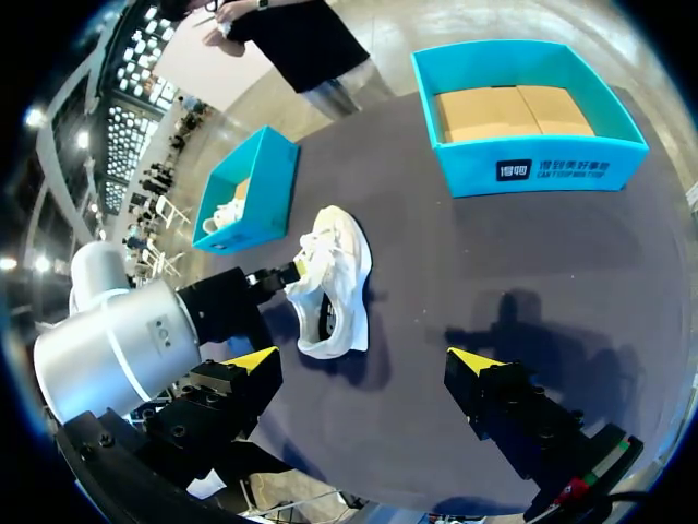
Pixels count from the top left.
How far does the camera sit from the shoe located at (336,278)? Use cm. 35.9 cm or so.
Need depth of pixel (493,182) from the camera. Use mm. It's 302 mm away.
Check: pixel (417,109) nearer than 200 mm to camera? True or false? false
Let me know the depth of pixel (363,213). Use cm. The camera is 45.7 cm from pixel (363,213).
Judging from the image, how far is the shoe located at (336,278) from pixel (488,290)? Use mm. That's roughly 240 mm.
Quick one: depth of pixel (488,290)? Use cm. Its depth is about 31.9 cm.
